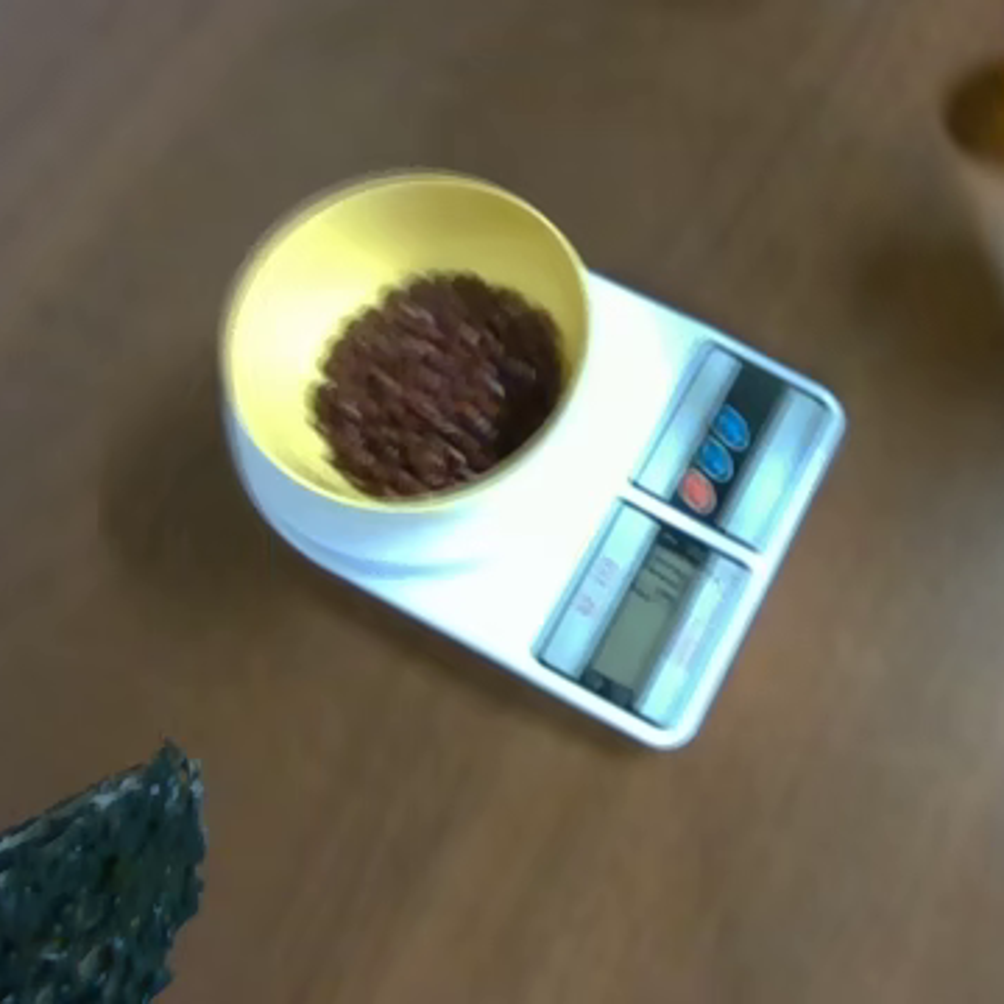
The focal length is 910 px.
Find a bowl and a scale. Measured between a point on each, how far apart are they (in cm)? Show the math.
Bowl: pixel (400, 224), depth: about 32.3 cm
Scale: pixel (592, 575), depth: about 33.0 cm
Difference across the image: about 14.4 cm
Depth difference = 33.0 - 32.3 = 0.7 cm
Total distance = sqrt(difference across the image^2 + depth difference^2) = sqrt(14.4^2 + 0.7^2) = 14.4 cm
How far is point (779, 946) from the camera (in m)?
0.311
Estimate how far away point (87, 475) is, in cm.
37.2
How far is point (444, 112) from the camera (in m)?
0.425
